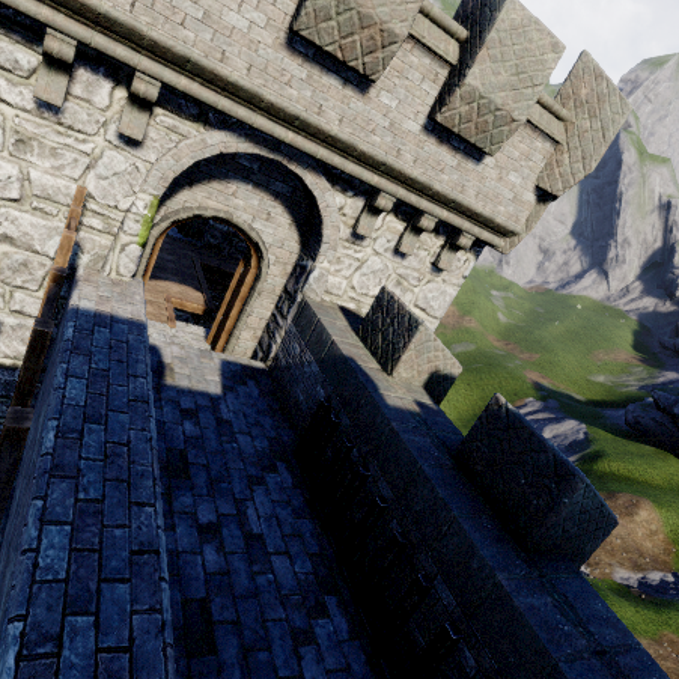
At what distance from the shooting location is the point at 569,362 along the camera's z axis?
215 feet

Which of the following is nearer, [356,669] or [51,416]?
[51,416]

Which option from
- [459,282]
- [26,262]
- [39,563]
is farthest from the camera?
[459,282]

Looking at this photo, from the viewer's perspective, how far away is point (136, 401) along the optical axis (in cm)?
511

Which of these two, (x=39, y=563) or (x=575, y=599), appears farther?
(x=575, y=599)

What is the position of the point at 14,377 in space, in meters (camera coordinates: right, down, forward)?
(-5.31, 0.60, 7.78)

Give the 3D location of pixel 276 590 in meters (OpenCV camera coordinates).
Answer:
(-0.68, 2.66, 5.18)

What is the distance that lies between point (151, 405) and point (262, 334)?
15.7ft

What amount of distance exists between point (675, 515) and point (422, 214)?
112ft

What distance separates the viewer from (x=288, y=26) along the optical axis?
245 inches

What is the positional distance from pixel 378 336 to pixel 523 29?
193 inches

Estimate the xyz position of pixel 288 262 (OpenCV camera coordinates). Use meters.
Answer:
(-1.00, -1.51, 9.31)

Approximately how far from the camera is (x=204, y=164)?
784cm

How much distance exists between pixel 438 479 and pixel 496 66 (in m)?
5.90

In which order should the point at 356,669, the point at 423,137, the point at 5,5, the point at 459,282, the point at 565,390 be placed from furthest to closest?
the point at 565,390
the point at 459,282
the point at 423,137
the point at 5,5
the point at 356,669

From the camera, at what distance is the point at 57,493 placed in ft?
12.3

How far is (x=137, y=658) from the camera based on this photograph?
3.02m

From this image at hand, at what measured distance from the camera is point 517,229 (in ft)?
30.5

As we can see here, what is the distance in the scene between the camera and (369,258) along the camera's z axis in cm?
908

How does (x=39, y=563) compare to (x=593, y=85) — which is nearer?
(x=39, y=563)

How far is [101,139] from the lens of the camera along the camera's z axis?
6.53 m

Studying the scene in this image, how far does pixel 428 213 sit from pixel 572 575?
595 cm

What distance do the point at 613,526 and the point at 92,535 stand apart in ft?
16.8
